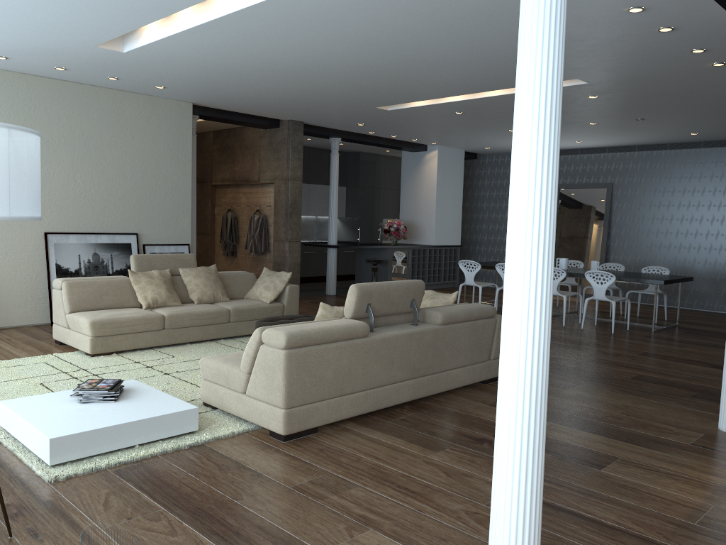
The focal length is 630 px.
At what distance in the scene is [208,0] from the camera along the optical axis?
518cm

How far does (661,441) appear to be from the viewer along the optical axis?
166 inches

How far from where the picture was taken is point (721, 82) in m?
6.74

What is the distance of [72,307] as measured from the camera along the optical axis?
6.34 m

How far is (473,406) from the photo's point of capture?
16.0ft

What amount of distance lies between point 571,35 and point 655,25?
25.1 inches

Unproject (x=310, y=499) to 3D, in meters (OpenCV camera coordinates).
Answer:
(-0.26, 1.14, 3.15)

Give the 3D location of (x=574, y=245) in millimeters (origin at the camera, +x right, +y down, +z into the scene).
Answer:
(4285, -553, 12732)

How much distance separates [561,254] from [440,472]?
10.2 meters

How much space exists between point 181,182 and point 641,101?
6214 millimetres

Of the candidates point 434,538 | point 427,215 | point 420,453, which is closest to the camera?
point 434,538

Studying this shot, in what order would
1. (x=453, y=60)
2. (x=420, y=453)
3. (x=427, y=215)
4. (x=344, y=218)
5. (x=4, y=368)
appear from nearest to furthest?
1. (x=420, y=453)
2. (x=4, y=368)
3. (x=453, y=60)
4. (x=427, y=215)
5. (x=344, y=218)

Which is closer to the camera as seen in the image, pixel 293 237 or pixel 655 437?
pixel 655 437

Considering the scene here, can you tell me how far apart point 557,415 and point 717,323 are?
20.8 feet

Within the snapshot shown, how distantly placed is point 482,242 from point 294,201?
562 centimetres

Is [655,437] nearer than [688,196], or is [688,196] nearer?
[655,437]

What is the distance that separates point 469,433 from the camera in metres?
4.22

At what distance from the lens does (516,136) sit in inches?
87.3

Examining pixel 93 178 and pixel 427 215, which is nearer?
pixel 93 178

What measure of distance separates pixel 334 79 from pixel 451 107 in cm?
217

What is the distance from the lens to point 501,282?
14112mm

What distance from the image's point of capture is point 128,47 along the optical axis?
6.20m

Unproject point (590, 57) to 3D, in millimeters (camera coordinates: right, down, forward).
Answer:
(2146, -2019, 5920)
